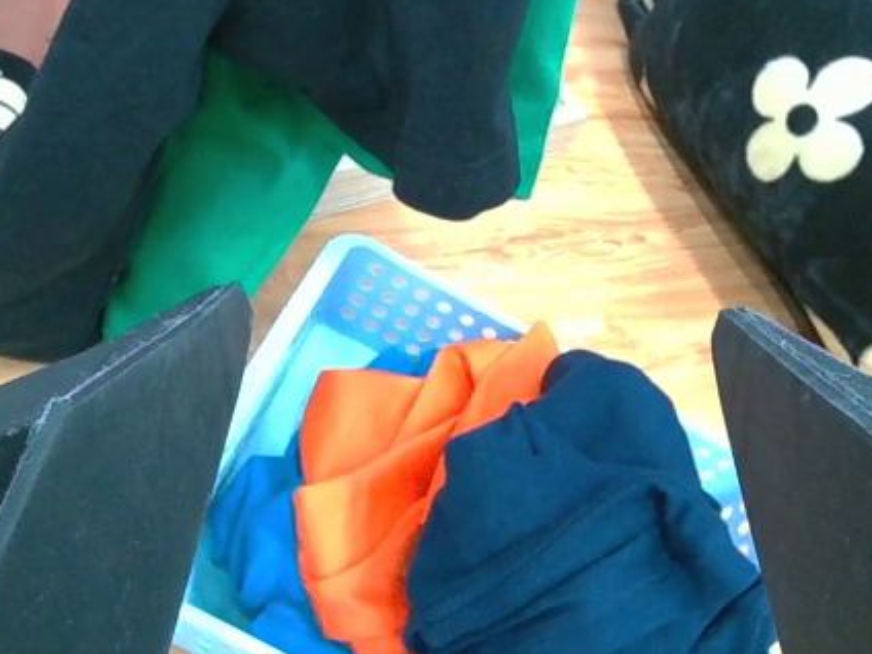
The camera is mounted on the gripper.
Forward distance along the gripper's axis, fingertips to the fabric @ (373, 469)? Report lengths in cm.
About 6.4 cm, forward only.

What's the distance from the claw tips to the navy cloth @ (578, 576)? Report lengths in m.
The fingertips are 0.177 m from the navy cloth @ (578, 576).

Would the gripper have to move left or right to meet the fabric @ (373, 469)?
Left!

